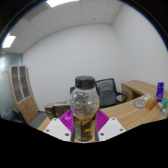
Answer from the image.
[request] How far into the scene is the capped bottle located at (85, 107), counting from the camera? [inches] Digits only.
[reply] 3.7
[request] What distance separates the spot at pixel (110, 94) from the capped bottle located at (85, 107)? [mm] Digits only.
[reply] 1142
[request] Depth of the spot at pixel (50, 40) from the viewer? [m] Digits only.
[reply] 1.506
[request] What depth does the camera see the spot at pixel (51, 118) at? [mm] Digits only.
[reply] 483
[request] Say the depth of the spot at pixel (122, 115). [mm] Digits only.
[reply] 402
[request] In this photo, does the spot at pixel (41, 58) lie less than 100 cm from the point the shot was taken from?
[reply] no
